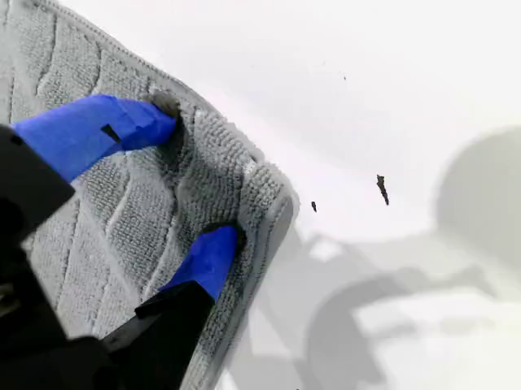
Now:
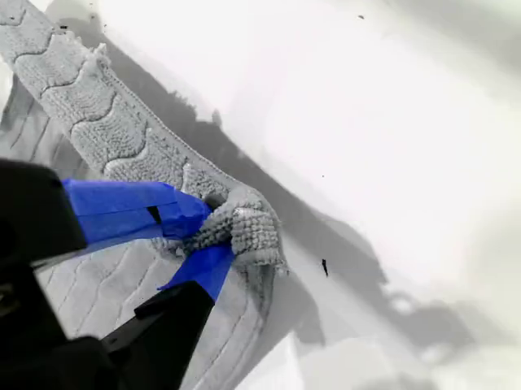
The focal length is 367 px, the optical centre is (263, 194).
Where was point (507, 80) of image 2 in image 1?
out of view
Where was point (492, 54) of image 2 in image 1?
out of view
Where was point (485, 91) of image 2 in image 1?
out of view
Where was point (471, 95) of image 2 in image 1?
out of view
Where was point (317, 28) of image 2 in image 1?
out of view
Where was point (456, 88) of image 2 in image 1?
out of view
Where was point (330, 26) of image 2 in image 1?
out of view
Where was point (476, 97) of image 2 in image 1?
out of view
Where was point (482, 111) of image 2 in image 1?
out of view
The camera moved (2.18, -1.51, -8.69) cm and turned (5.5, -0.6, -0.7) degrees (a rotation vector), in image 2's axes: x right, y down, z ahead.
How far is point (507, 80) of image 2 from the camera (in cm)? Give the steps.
Same point in image 1: out of view, so can't triangulate
Depth by eye ≈ 13.6 cm
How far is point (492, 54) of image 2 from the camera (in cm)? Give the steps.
Same point in image 1: out of view, so can't triangulate
Depth by eye ≈ 13.8 cm
